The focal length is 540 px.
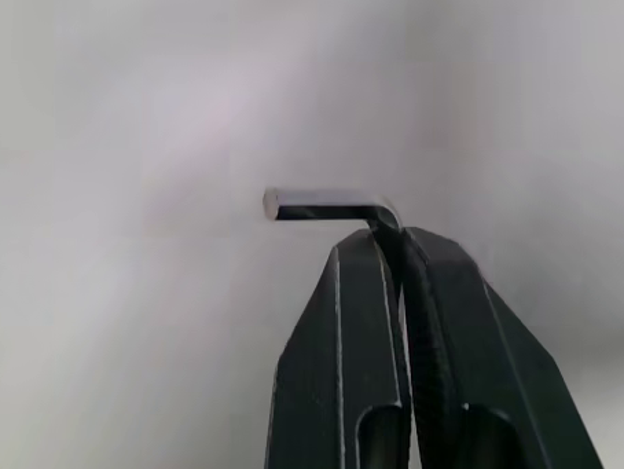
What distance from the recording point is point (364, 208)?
0.094 meters

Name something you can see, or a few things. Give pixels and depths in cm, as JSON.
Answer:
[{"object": "loose hex key", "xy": [326, 206], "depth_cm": 9.9}]

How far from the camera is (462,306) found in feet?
0.229

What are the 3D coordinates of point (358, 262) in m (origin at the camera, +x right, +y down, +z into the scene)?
(0.007, 0.004, 0.079)

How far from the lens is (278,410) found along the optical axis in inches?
2.41

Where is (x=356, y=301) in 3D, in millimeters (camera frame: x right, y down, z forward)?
(6, 9, 71)

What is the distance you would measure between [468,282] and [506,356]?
12mm

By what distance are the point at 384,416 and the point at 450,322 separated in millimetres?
15

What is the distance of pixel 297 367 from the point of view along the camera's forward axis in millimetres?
65

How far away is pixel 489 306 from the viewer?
0.230ft

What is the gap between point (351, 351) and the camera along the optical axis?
0.212 feet

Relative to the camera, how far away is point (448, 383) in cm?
6.2

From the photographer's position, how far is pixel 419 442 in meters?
0.071
